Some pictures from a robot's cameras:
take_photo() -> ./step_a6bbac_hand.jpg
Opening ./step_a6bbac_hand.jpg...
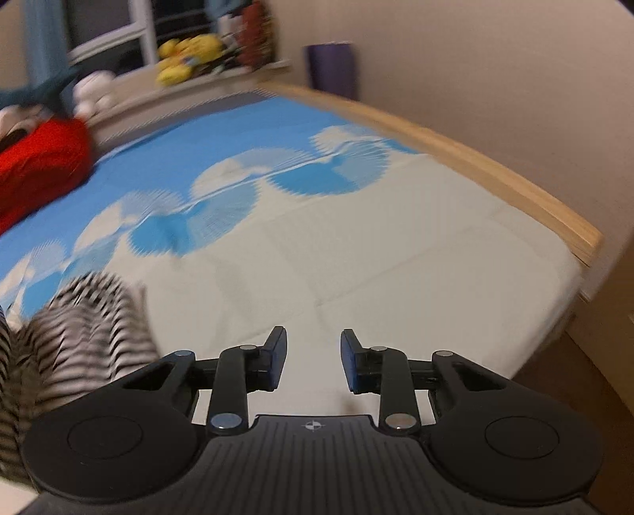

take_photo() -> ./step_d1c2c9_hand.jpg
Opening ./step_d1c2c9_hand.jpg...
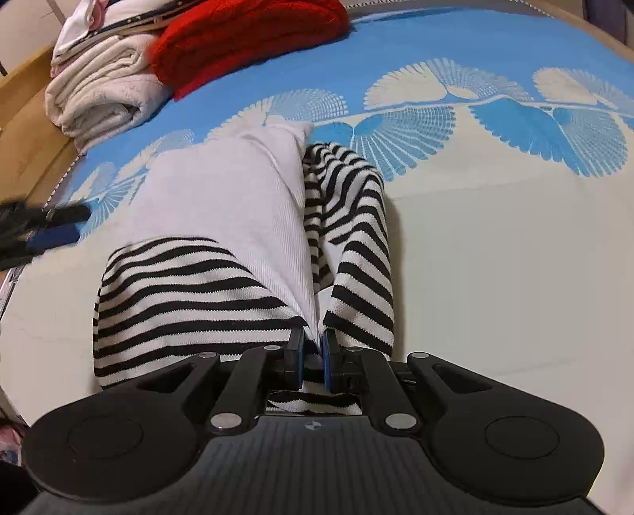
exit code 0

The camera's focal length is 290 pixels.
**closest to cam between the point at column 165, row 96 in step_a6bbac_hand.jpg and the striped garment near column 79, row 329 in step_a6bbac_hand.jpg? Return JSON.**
{"value": "striped garment near column 79, row 329 in step_a6bbac_hand.jpg"}

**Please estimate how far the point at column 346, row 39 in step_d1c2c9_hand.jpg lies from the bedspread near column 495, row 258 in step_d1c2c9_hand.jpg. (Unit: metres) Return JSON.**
{"value_m": 0.729}

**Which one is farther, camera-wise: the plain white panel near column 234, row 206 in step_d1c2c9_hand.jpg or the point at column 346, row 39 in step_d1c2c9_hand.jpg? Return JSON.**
{"value": "point at column 346, row 39 in step_d1c2c9_hand.jpg"}

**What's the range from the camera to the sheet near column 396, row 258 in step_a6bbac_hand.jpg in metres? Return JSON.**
{"value_m": 0.394}

